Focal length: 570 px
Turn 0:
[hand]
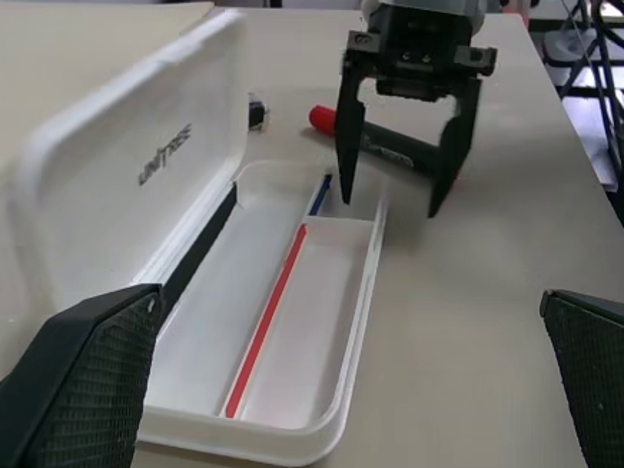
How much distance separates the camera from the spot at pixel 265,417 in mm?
213 millimetres
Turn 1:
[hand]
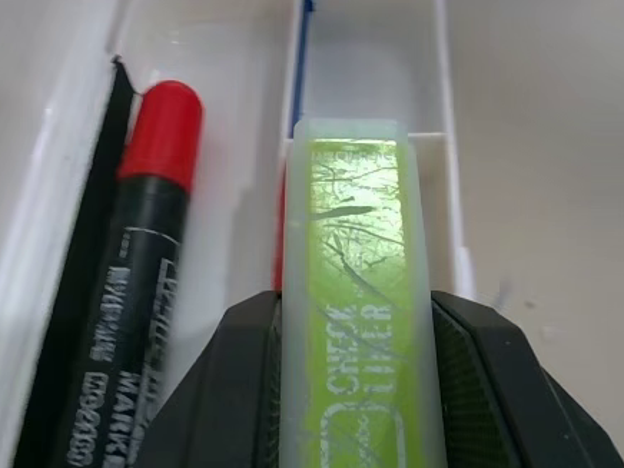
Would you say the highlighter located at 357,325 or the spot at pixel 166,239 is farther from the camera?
the spot at pixel 166,239
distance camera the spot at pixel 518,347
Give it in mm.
72 millimetres
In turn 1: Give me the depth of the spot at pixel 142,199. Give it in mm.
126 millimetres
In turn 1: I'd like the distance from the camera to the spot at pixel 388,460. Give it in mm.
78 millimetres
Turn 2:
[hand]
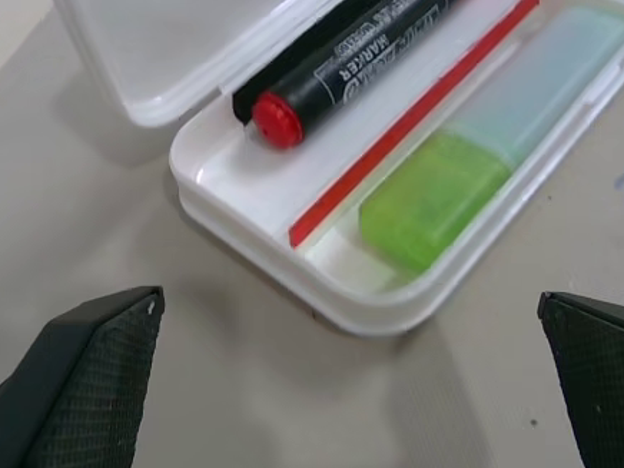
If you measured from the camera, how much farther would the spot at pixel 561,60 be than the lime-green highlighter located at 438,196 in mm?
28 millimetres
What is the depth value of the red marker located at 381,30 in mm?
182 millimetres
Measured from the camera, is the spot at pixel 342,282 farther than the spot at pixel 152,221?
no
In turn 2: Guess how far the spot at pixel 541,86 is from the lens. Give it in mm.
173 millimetres
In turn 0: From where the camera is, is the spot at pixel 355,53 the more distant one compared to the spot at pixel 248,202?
no
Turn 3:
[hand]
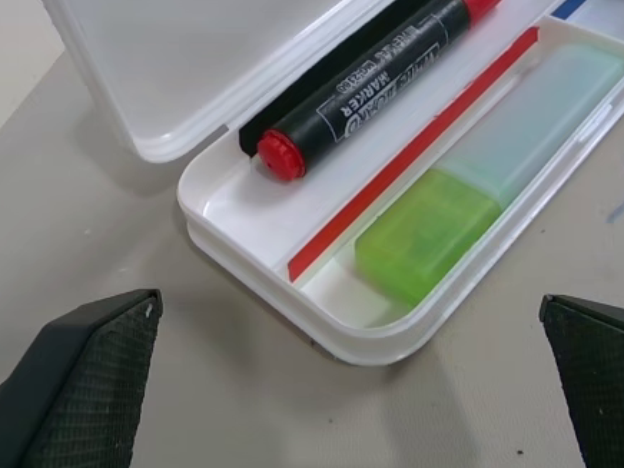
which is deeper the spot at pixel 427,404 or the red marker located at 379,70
the red marker located at 379,70
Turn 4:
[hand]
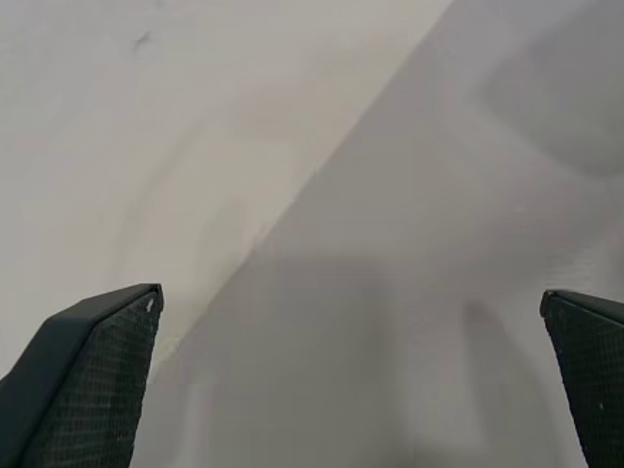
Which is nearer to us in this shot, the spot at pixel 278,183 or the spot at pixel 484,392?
the spot at pixel 484,392
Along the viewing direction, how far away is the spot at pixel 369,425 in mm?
131 millimetres
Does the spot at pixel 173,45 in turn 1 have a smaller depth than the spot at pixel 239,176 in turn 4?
yes
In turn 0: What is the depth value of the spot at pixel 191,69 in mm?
253 millimetres
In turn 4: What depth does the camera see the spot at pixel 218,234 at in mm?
189 millimetres
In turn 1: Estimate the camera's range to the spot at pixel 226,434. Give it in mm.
61 millimetres
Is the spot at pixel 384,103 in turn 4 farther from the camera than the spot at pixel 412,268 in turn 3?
yes
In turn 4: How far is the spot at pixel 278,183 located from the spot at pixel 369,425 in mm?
92 millimetres
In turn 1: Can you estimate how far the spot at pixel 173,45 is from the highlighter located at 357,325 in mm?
116 millimetres
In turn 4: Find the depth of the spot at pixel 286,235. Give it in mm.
180 millimetres
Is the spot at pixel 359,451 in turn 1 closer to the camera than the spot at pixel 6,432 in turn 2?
no
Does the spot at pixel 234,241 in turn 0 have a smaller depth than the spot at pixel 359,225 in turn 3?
no
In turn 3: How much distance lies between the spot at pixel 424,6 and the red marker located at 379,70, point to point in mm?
38 millimetres
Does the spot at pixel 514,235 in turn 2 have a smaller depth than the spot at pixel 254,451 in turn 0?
yes
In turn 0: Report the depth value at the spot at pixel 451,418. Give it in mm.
211 millimetres
